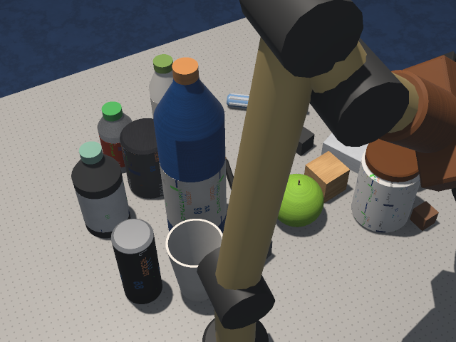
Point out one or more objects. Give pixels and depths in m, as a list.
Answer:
- bottle (100, 190): 0.878 m
- block (328, 174): 0.974 m

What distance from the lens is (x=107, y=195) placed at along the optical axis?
2.922ft

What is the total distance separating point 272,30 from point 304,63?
0.033 meters

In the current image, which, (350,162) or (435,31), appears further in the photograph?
(435,31)

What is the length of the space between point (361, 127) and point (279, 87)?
70mm

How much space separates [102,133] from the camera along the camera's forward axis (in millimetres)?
982

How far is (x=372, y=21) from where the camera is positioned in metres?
2.316

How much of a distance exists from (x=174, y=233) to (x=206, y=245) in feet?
0.189

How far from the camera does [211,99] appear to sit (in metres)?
0.773

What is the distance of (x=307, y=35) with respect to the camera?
436 mm

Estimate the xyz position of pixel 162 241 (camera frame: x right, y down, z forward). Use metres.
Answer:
(-0.097, 0.104, 0.957)

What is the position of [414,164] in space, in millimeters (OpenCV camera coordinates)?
(252, -8, 874)

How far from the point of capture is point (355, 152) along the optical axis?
3.371 ft

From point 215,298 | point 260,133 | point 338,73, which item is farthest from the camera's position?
point 215,298

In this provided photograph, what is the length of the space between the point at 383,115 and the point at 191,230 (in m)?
0.422

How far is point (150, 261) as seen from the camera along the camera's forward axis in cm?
82.1

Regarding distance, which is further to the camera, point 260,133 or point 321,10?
point 260,133

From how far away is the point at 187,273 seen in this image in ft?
2.691
